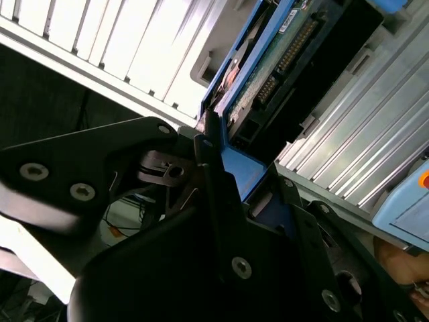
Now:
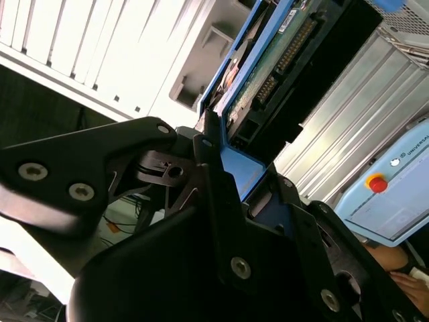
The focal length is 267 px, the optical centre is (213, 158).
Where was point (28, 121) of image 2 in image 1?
[26, 119]
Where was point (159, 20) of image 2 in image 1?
out of view
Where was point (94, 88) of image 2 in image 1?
[101, 67]
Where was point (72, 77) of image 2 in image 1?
[74, 53]
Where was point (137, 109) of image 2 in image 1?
[151, 92]
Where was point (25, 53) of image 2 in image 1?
[16, 22]
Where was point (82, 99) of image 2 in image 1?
[86, 81]
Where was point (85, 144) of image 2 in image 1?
on the gripper
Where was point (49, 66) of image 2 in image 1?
[47, 39]
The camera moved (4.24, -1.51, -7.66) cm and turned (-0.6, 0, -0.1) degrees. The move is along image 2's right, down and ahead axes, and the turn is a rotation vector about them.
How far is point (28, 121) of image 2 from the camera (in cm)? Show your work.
Same point in image 1: (26, 119)
Lens distortion: small
With the camera's turn undone = (26, 119) rotated by (0.6, 0, 0.1) degrees = (26, 116)
Shift in y = 116 - 121 = -5 px, too small to triangulate
Depth by eye ≈ 136.9 cm
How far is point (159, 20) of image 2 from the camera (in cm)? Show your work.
Same point in image 1: out of view, so can't triangulate
Depth by eye ≈ 40.4 cm
